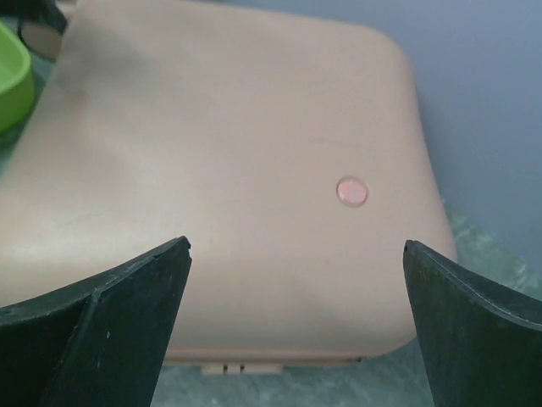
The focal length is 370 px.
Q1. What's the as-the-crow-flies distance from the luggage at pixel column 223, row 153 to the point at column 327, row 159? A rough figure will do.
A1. 4 inches

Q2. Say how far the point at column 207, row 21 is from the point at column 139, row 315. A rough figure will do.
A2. 14 inches

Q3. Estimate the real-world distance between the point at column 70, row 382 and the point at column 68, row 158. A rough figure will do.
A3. 10 inches

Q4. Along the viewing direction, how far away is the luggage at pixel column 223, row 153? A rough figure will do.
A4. 12 inches

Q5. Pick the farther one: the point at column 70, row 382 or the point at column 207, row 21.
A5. the point at column 207, row 21

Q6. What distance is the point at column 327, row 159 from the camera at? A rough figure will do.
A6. 13 inches

